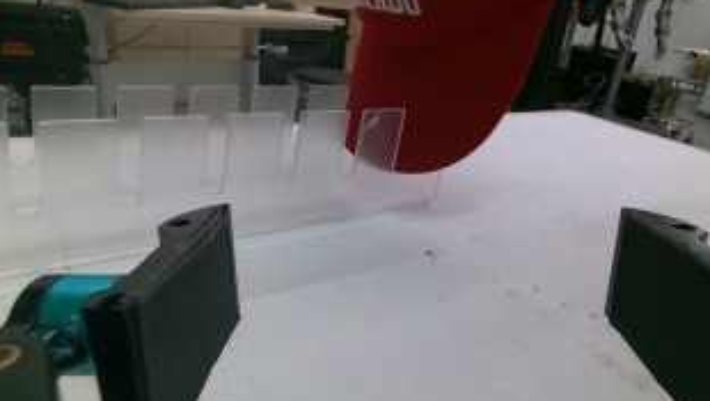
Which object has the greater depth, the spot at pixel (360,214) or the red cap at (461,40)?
the spot at pixel (360,214)
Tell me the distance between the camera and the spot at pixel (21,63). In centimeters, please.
229.0 cm
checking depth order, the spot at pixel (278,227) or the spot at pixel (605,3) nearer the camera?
the spot at pixel (278,227)
